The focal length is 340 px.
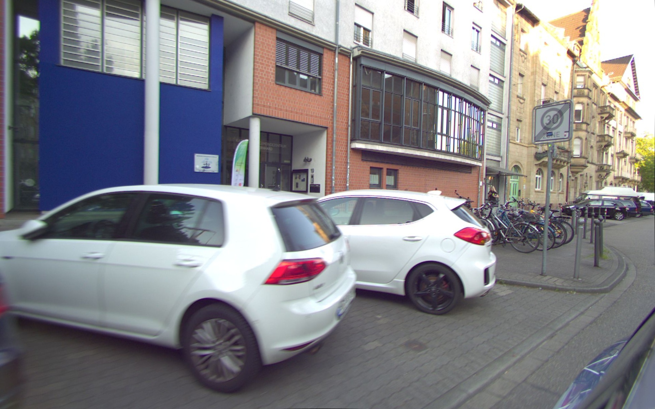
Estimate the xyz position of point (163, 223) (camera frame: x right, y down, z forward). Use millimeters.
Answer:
(-1322, 180, 2801)

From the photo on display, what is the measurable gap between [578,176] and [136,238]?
4660cm

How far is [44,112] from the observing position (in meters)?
9.77

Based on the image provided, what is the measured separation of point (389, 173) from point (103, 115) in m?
13.2

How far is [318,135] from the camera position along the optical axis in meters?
15.5

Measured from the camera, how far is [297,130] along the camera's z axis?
16.0m

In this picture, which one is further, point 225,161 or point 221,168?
point 225,161

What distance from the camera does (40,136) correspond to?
9.73 meters

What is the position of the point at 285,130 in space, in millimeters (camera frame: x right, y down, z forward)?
(-1792, -3179, 15884)

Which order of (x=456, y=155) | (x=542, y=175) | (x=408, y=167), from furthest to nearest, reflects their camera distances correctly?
1. (x=542, y=175)
2. (x=456, y=155)
3. (x=408, y=167)

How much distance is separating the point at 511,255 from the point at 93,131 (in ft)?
39.3

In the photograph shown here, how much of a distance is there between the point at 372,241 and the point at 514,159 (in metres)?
27.3

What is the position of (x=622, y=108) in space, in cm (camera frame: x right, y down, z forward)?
(4479, -1324, 5067)

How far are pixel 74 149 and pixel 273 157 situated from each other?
9.78m

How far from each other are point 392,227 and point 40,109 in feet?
35.6

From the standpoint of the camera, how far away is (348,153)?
1557 cm

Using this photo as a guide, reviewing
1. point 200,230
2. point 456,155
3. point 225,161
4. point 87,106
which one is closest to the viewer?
point 200,230

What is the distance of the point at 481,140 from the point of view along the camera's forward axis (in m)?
22.5

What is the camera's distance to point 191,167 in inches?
463

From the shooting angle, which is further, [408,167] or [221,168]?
[408,167]

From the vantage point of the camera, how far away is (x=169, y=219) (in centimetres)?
276

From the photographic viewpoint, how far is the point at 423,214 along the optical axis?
4360mm

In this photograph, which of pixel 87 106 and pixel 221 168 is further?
pixel 221 168
